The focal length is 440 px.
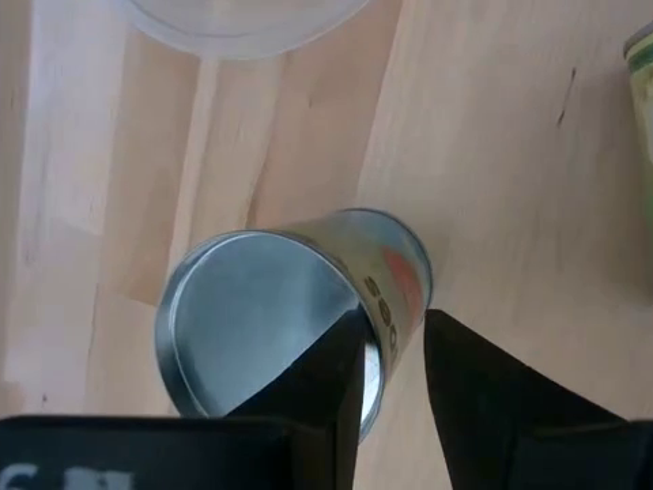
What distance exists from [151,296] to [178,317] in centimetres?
14.1

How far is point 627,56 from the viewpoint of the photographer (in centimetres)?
13.1

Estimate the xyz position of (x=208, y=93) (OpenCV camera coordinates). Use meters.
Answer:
(-0.059, -0.076, 0.226)

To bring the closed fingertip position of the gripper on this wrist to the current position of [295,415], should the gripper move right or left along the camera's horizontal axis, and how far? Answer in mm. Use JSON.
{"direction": "left", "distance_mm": 20}

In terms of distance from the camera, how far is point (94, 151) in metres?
0.26

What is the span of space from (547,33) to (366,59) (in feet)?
0.24

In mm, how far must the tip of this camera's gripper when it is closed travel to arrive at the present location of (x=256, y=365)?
40

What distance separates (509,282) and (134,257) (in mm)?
201

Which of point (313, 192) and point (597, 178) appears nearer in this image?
point (597, 178)

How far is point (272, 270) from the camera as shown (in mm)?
117

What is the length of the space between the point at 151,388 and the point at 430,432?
163mm

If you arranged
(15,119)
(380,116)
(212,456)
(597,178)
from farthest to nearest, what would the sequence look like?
(15,119), (380,116), (597,178), (212,456)

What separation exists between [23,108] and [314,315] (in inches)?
10.06

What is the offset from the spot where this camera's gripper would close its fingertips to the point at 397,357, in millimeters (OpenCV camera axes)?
(4, 11, 13)

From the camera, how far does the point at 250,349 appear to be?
0.12 m

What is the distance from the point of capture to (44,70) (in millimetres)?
261

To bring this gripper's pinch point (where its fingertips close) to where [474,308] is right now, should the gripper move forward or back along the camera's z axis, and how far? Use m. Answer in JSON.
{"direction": "forward", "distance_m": 0.083}

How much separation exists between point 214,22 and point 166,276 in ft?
0.44

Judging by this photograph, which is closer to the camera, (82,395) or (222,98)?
(222,98)

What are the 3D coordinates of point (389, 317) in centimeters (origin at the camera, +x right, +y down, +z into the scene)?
(1.7, 2.0, 11.8)

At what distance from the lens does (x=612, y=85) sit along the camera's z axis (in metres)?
0.16

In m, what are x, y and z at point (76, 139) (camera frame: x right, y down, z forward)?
(-0.143, -0.060, 0.260)

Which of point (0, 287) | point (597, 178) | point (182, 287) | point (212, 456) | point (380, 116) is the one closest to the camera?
point (212, 456)

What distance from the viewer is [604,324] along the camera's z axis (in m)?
0.17

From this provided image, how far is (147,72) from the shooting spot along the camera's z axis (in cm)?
23.7

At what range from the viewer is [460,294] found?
7.61 inches
